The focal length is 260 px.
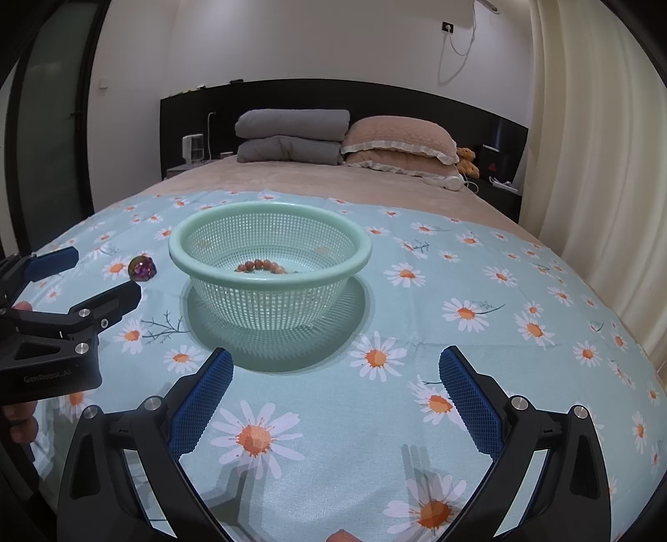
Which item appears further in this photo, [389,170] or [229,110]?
[229,110]

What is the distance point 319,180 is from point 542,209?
1305 millimetres

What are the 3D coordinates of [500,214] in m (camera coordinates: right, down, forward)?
(0.662, -0.250, 0.839)

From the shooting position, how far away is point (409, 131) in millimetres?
1198

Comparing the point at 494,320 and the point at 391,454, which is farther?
the point at 494,320

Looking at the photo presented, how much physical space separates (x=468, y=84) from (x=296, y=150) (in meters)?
1.371

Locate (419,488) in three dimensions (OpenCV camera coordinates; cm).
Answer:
(5.6, 13.7, 11.8)

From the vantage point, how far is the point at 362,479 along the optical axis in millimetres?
126

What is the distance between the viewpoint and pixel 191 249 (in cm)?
24.5

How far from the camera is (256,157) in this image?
127.9 cm

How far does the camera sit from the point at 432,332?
252mm

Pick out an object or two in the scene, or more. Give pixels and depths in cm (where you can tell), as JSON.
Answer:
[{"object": "daisy-print cloth", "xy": [479, 351], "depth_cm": 22.8}, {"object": "mint-green mesh basket", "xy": [354, 267]}, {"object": "shiny multicoloured trinket", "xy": [142, 269], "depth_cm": 27.9}, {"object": "beaded bracelet", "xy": [261, 266]}]

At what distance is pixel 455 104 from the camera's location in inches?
52.59

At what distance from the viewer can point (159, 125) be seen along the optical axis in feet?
5.143

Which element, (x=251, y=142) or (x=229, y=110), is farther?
(x=229, y=110)

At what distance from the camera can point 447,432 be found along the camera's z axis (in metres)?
0.157

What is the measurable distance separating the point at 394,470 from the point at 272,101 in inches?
77.27

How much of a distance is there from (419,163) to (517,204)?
30.05 inches
